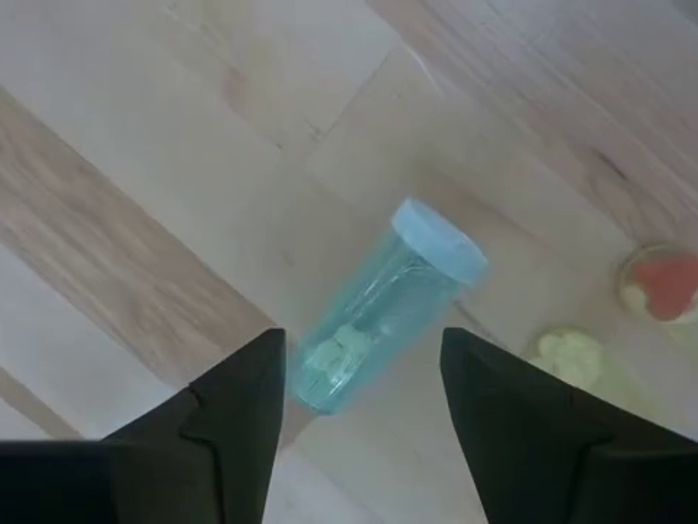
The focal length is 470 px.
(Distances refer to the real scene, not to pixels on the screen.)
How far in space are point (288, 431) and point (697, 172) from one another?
0.462 feet

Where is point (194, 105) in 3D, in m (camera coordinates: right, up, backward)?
(-0.046, 0.046, -0.137)

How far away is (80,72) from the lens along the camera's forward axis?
13.9 cm

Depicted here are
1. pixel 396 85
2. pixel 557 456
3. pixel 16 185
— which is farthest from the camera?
pixel 16 185

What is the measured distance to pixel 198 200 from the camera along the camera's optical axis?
144mm

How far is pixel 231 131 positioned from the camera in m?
0.138

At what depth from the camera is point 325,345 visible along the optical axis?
144mm

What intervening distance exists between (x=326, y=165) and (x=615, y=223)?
0.080m

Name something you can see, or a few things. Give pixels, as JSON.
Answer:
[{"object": "clear teal-tinted pill bottle", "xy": [380, 313]}]

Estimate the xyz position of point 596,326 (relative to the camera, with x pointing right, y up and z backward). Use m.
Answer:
(0.070, -0.018, -0.137)

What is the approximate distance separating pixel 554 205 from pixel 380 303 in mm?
54

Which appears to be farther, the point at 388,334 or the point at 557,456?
the point at 388,334

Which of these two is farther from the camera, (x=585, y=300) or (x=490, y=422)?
(x=585, y=300)

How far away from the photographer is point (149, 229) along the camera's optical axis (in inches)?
5.88

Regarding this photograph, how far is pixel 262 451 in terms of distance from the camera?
8.2cm

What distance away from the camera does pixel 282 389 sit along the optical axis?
0.099 m

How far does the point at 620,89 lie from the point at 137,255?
14.7 centimetres

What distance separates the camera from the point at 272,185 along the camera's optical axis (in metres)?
0.140
